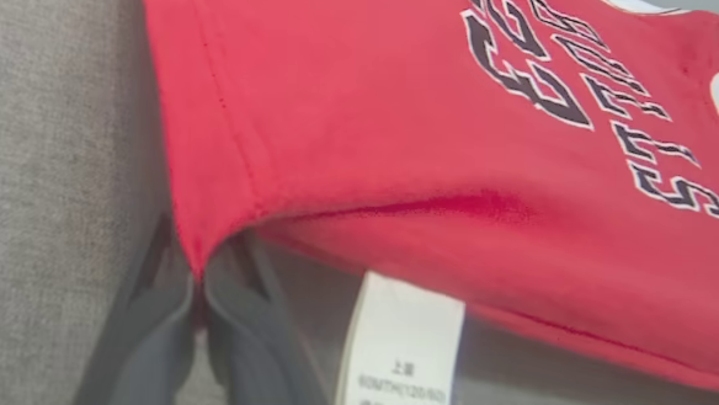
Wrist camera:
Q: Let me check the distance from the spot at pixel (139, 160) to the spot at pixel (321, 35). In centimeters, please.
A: It comes to 7.1 centimeters.
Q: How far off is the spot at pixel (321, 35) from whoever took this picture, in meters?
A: The depth is 0.185 meters.
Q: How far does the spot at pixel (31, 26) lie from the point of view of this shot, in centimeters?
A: About 14.5 centimeters.
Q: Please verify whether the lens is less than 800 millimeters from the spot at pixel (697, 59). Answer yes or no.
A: yes
